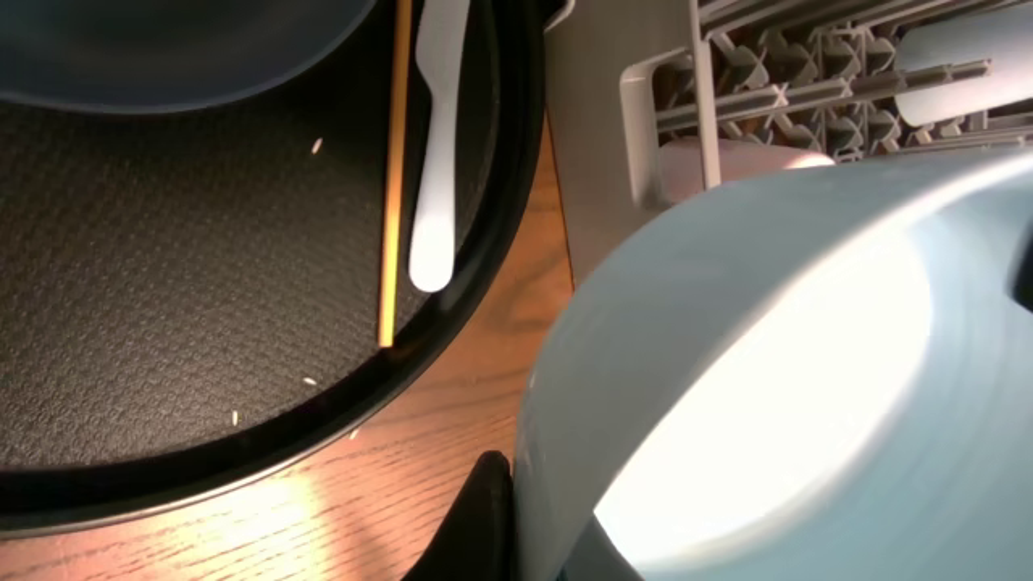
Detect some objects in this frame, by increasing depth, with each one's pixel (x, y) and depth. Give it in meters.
dark blue bowl: [134, 57], 0.188 m
black round tray: [188, 300], 0.210 m
gray dish rack: [625, 79], 0.234 m
white plastic knife: [443, 23], 0.244 m

